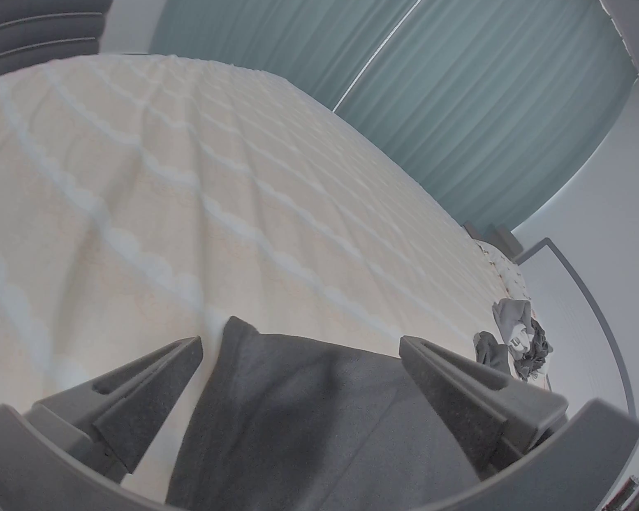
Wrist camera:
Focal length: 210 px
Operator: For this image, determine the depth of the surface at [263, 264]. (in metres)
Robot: About 0.167 m.
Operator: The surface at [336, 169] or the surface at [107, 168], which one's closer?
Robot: The surface at [107, 168].
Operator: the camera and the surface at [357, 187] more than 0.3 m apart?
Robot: Yes.
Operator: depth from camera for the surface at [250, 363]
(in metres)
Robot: About 0.110 m.
